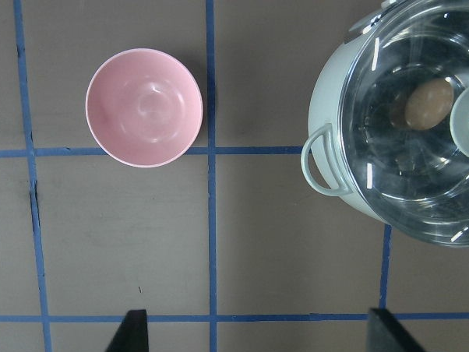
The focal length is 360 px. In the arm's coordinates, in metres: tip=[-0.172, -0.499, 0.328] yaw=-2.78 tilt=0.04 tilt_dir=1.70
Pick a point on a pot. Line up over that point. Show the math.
Pot: at (390, 142)
Going straight down, the gripper lands at: (238, 195)
Error right in the image ≈ 0.181 m
Error up in the image ≈ 0.071 m
Image right, in the arm's axes = (cos(yaw), sin(yaw)) = (cos(-2.78), sin(-2.78)) = (-0.935, -0.354)
Image up, in the arm's axes = (-sin(yaw), cos(yaw)) = (0.354, -0.935)
Move = error right · image right + error up · image up = 0.181 · (-0.935, -0.354) + 0.071 · (0.354, -0.935) = (-0.144, -0.130) m
Goal = tip + move = (-0.172, -0.499) + (-0.144, -0.130) = (-0.316, -0.629) m
Distance to move = √((-0.144)² + (-0.130)²) = 0.194 m
Lined up before moving (within 0.02 m)? 0.194 ≥ 0.02, so no
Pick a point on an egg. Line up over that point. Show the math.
Egg: at (430, 103)
Going straight down, the gripper lands at: (238, 195)
Error right in the image ≈ 0.208 m
Error up in the image ≈ 0.114 m
Image right, in the arm's axes = (cos(yaw), sin(yaw)) = (cos(-2.78), sin(-2.78)) = (-0.935, -0.354)
Image up, in the arm's axes = (-sin(yaw), cos(yaw)) = (0.354, -0.935)
Move = error right · image right + error up · image up = 0.208 · (-0.935, -0.354) + 0.114 · (0.354, -0.935) = (-0.154, -0.180) m
Goal = tip + move = (-0.172, -0.499) + (-0.154, -0.180) = (-0.326, -0.679) m
Distance to move = √((-0.154)² + (-0.180)²) = 0.237 m
Lined up before moving (within 0.02 m)? 0.237 ≥ 0.02, so no
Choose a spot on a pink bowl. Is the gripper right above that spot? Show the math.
Pink bowl: at (144, 101)
Going straight down, the gripper lands at: (238, 195)
Error right in the image ≈ -0.120 m
Error up in the image ≈ 0.123 m
Image right, in the arm's axes = (cos(yaw), sin(yaw)) = (cos(-2.78), sin(-2.78)) = (-0.935, -0.354)
Image up, in the arm's axes = (-sin(yaw), cos(yaw)) = (0.354, -0.935)
Move = error right · image right + error up · image up = -0.120 · (-0.935, -0.354) + 0.123 · (0.354, -0.935) = (0.156, -0.073) m
Goal = tip + move = (-0.172, -0.499) + (0.156, -0.073) = (-0.016, -0.572) m
Distance to move = √(0.156² + (-0.073)²) = 0.172 m
Lined up (within 0.02 m)? 0.172 ≥ 0.02, so no
